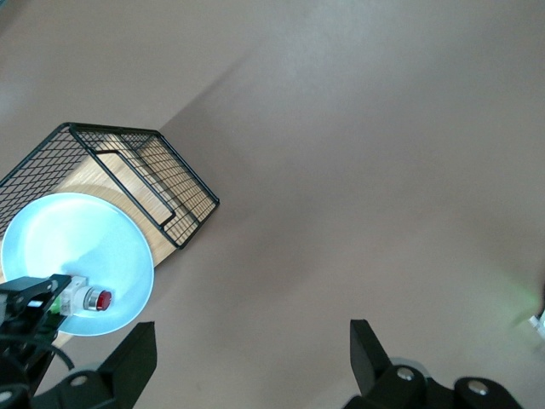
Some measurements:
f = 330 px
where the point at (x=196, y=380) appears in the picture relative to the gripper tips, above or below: Below.
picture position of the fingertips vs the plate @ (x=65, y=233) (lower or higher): Lower.
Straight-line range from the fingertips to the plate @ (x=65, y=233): 33.9 cm.
